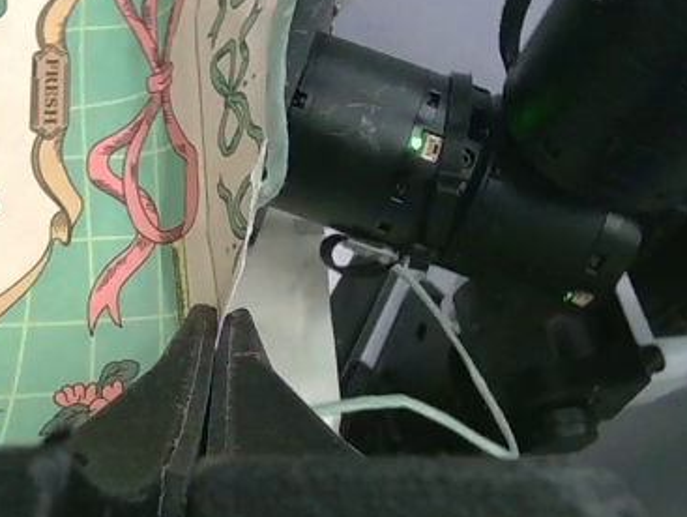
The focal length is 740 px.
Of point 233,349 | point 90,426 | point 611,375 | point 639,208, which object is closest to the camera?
point 90,426

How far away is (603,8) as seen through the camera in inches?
6.23

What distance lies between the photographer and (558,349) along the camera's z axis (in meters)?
0.34

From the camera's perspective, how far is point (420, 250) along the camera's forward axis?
22.1cm

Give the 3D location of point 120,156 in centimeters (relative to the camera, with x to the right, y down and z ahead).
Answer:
(-5.4, -2.5, 17.2)

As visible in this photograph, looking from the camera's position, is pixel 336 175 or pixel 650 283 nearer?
pixel 336 175

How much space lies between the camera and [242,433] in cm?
8.4

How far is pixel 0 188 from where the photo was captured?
6.59 inches

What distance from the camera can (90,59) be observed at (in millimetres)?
180

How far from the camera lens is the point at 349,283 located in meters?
0.48

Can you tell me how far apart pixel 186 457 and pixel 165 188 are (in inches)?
4.01

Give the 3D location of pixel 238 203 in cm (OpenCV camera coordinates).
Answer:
(-2.2, -1.1, 14.8)

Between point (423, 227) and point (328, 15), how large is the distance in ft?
0.22

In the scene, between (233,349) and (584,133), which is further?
(584,133)

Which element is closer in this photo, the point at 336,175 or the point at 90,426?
the point at 90,426

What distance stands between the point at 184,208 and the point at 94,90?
0.141 feet

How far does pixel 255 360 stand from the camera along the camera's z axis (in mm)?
112

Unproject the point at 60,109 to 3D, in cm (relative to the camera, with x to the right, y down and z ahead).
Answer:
(-7.1, -3.7, 17.6)

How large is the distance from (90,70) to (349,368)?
0.953 feet

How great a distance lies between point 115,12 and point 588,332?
0.25m

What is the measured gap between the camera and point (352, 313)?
0.47 m

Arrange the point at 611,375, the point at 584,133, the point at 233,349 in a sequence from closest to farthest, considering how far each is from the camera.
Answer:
1. the point at 233,349
2. the point at 584,133
3. the point at 611,375
